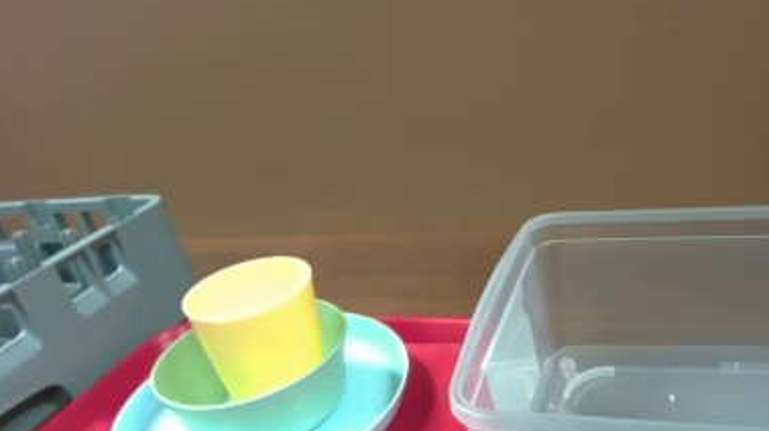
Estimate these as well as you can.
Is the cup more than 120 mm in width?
No
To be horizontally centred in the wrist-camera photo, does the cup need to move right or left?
right
